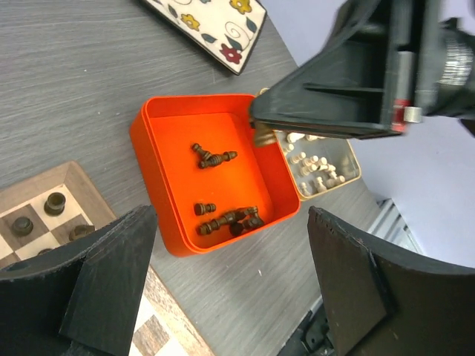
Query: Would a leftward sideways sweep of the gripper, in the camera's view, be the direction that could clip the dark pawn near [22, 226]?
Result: yes
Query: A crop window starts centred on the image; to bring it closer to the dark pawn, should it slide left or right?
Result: left
